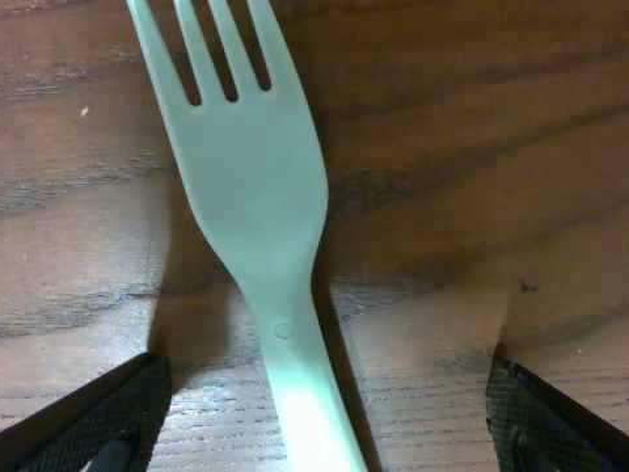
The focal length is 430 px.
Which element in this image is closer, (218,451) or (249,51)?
(249,51)

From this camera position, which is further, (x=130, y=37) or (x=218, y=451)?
(x=218, y=451)

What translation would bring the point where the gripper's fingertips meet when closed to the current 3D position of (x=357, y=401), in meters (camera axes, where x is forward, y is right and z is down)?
(0.003, 0.008, 0.004)

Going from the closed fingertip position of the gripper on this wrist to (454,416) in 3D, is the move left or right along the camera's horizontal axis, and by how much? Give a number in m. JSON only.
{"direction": "right", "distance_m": 0.030}

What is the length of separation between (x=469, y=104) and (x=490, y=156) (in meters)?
0.010

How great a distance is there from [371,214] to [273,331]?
33 millimetres

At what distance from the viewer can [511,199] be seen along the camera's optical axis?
80 millimetres

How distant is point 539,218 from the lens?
0.265 feet

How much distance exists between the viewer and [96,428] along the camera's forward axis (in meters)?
0.069

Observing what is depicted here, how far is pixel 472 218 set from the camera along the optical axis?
0.081 m

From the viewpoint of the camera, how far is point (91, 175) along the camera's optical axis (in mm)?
82

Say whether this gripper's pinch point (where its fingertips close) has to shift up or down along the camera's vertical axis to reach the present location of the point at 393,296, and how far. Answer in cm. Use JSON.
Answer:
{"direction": "up", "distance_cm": 2.2}

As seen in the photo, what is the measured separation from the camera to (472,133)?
0.076 metres

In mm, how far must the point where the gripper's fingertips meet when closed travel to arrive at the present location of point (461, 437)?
36

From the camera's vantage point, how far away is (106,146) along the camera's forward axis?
80 mm

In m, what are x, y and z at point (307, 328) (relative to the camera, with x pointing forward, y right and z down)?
(0.090, -0.001, 0.019)

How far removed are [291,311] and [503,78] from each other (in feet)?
0.195

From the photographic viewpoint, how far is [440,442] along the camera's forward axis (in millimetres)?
101

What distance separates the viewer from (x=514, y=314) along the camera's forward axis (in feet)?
0.289

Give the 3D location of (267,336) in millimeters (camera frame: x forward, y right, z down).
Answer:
(91, -10, 21)

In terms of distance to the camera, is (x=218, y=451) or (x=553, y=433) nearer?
(x=553, y=433)

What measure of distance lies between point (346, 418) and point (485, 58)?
0.262 feet

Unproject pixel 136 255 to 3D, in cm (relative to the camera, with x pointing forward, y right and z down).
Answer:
(8.7, -3.6, 0.4)

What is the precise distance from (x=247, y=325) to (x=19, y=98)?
61 millimetres

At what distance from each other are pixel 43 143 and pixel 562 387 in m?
0.119
